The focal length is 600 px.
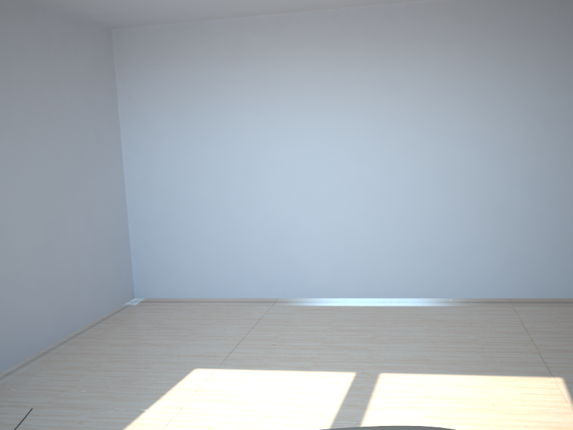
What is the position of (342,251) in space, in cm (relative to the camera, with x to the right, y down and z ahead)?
(58, 37, 611)

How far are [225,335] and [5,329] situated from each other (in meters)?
1.75

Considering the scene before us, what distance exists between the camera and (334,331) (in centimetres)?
521

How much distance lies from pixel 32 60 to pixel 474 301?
4.60 m

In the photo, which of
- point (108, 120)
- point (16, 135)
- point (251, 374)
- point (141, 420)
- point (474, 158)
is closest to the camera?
point (141, 420)

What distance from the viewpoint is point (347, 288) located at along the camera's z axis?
6.15 metres

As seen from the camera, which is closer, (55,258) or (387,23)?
(55,258)

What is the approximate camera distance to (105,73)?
6.20 metres

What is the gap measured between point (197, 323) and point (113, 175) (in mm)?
1823

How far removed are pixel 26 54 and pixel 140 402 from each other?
297 cm

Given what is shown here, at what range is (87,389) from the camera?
4.24m

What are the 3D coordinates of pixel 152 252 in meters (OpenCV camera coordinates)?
(-1.46, 0.41, 6.57)

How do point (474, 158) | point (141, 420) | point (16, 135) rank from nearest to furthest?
point (141, 420), point (16, 135), point (474, 158)

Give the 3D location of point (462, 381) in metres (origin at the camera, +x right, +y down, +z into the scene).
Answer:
(1.19, 1.12, 3.99)

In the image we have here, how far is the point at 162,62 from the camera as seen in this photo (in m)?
6.28

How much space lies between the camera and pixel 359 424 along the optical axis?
3467 millimetres

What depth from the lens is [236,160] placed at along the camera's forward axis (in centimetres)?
623

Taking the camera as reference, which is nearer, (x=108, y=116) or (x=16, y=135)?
(x=16, y=135)

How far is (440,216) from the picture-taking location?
5.86 meters

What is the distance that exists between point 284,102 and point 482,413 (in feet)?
11.9

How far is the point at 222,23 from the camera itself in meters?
6.09

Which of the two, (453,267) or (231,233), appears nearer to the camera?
(453,267)

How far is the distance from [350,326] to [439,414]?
6.06 feet
